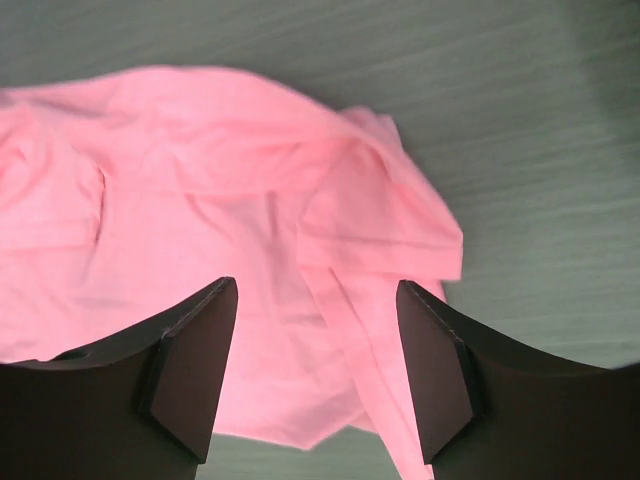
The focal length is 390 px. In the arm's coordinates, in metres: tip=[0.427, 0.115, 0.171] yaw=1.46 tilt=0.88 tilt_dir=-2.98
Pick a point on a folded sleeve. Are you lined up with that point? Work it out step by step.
Folded sleeve: at (390, 230)
Spot straight below the gripper: (379, 256)
Gap right in the image ≈ 0.008 m
Gap up in the image ≈ 0.019 m
Image right, in the arm's axes = (cos(yaw), sin(yaw)) = (cos(1.46), sin(1.46)) = (0.111, 0.994)
Image up, in the arm's axes = (-sin(yaw), cos(yaw)) = (-0.994, 0.111)
Move = gap right × image right + gap up × image up = 0.008 × (0.111, 0.994) + 0.019 × (-0.994, 0.111) = (-0.018, 0.010) m
Target = tip + move = (0.427, 0.115) + (-0.018, 0.010) = (0.409, 0.125) m
Length of the move = √((-0.018)² + 0.010²) = 0.021 m
Lined up (within 0.02 m)? 0.021 ≥ 0.02, so no
